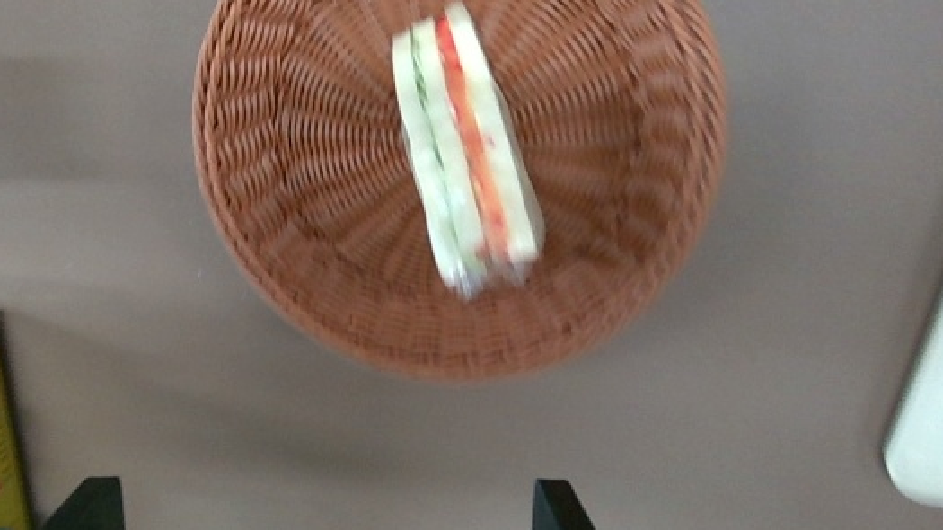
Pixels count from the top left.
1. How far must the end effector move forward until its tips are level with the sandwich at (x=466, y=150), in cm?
About 20.1 centimetres.
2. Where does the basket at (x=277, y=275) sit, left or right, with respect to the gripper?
Left.
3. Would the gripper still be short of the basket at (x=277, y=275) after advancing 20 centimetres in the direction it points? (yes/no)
Yes.
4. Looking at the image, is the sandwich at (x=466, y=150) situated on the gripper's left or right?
Right.
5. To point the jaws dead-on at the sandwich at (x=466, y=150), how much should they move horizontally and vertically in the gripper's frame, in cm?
Right: 5.3 centimetres, up: 7.8 centimetres.
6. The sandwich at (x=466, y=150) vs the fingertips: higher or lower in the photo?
Higher.
